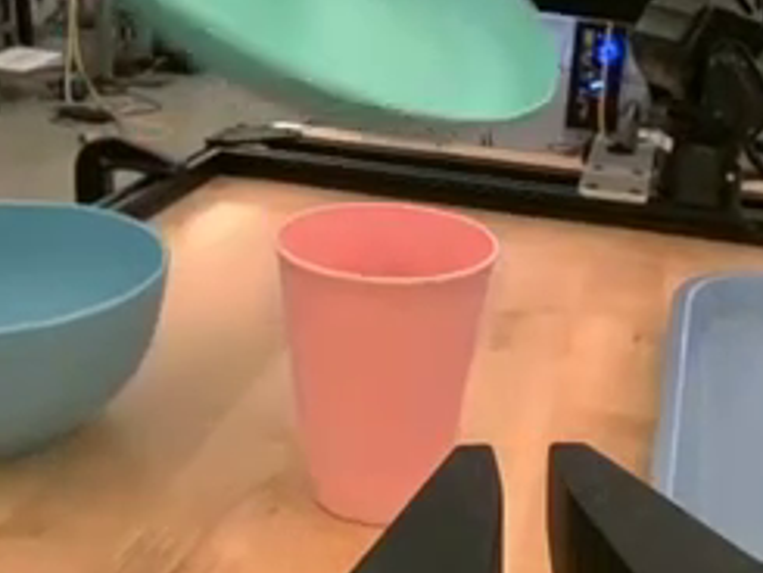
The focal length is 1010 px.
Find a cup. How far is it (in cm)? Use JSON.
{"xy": [359, 322], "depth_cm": 34.1}
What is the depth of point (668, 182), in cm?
73.0
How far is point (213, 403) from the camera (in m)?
0.464
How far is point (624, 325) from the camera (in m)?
0.575
